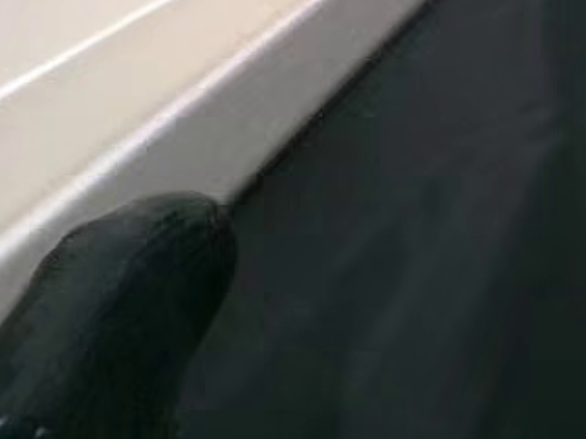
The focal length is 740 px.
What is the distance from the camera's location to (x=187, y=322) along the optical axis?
8.5 cm

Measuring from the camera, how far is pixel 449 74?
26.3 cm

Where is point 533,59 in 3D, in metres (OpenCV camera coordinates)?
(0.091, -0.060, 0.267)

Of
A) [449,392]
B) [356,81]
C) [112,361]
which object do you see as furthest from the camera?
[356,81]

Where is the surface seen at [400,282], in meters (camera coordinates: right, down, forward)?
(0.025, 0.014, 0.169)

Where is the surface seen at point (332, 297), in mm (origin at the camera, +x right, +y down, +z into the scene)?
(9, 17, 167)

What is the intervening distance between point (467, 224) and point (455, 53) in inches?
4.54

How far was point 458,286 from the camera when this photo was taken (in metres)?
0.166

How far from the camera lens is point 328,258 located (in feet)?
0.585

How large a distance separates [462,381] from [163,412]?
0.078 m

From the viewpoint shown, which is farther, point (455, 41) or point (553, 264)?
point (455, 41)

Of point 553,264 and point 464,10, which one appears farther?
point 464,10

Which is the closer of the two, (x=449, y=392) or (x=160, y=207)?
(x=160, y=207)

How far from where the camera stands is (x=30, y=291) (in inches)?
3.02

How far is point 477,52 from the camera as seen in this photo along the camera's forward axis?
277 mm

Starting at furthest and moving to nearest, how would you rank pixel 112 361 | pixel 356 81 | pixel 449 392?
pixel 356 81 → pixel 449 392 → pixel 112 361

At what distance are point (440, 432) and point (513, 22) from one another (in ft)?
0.708

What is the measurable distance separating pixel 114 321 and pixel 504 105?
0.193m

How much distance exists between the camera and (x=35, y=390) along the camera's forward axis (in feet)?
0.216

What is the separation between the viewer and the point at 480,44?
28.3 cm

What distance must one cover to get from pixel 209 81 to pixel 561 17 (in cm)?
19.2

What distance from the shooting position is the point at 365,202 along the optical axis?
0.651ft

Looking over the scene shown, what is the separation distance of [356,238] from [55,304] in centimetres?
11.7
